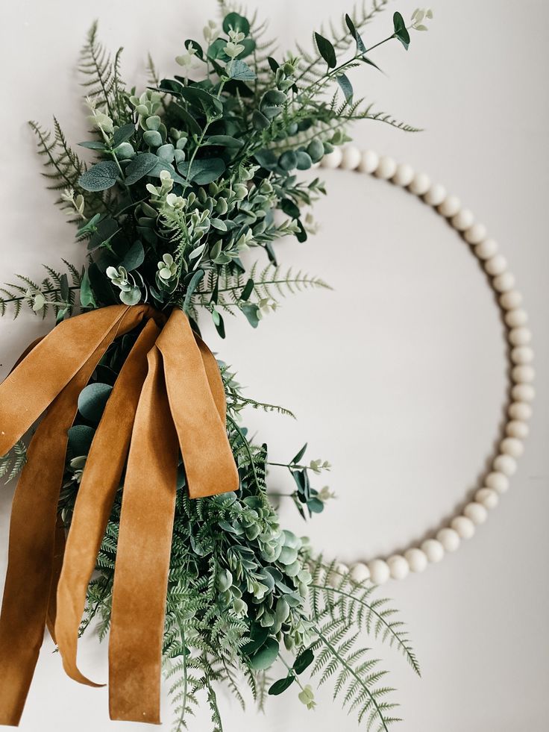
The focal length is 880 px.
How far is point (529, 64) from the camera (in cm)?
80.1
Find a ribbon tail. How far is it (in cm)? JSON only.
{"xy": [145, 556], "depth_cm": 57.6}
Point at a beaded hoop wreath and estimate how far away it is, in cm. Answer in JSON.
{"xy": [518, 366], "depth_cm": 78.1}
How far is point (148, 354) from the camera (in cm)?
60.1
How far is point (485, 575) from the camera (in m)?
0.776
